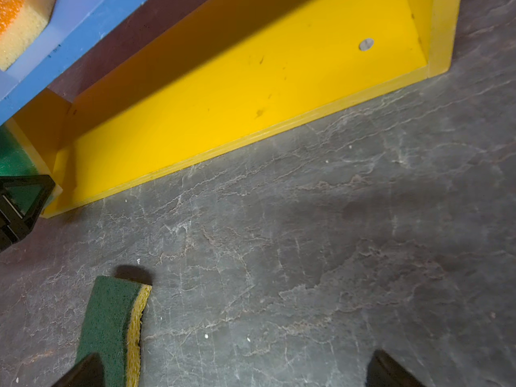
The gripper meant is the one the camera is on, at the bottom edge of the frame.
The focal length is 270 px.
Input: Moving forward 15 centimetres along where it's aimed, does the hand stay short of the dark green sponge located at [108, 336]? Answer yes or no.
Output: No.
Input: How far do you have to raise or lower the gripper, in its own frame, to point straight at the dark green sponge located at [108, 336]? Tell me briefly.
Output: It's 11 centimetres down in the gripper's frame.
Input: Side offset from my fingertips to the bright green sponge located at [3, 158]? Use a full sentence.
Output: In the left-right direction, the bright green sponge located at [3, 158] is displaced from the claw by 28 centimetres left.
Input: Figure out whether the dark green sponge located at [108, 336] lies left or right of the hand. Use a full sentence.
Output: The side of the gripper that the dark green sponge located at [108, 336] is on is the left.
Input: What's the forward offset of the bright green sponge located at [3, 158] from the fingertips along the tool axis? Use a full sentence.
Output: The along-axis distance from the fingertips to the bright green sponge located at [3, 158] works out to 26 centimetres.
